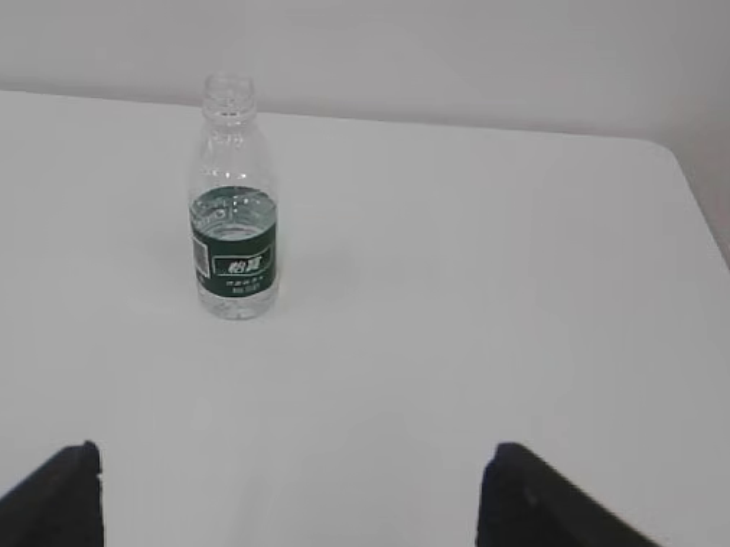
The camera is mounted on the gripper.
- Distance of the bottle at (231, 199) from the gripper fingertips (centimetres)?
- 35.1 centimetres
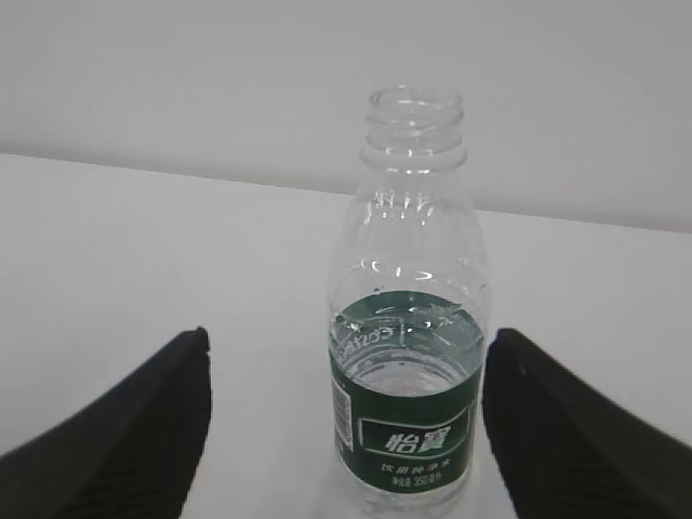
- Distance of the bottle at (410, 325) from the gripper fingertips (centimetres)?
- 6.6 centimetres
